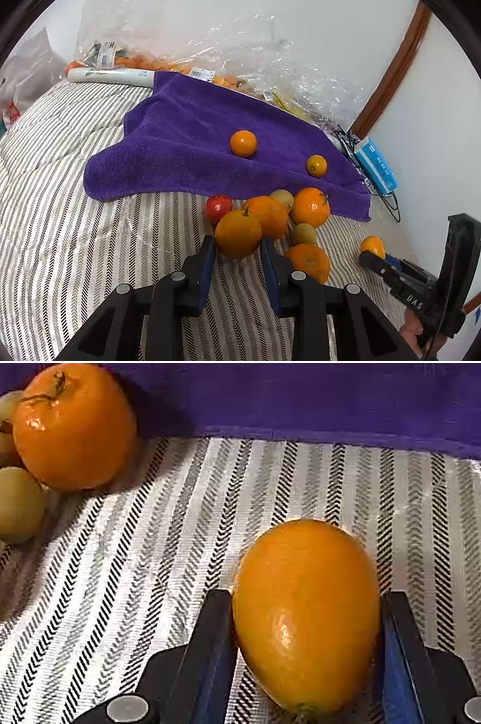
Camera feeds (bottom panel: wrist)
How far should the jaws open to grab the oval orange fruit near (307, 615) in cm?
Answer: About 2.9 cm.
Estimate how far from the lens the oval orange fruit near (307, 615) is. I need it in cm.
Answer: That's 9.9 cm.
